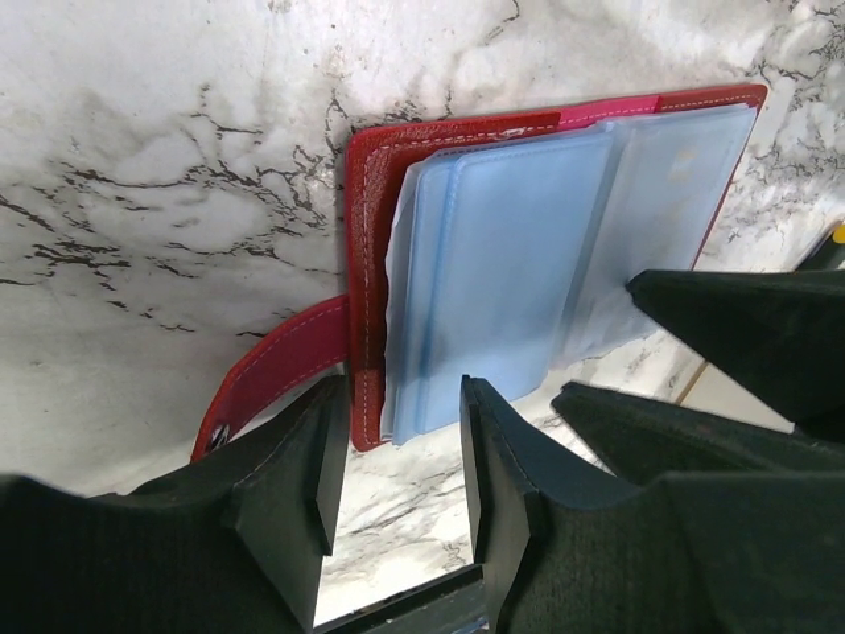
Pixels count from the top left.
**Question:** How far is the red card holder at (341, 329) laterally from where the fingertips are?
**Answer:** About 16 mm to the left, I think.

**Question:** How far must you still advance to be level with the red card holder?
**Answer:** About 6 mm.

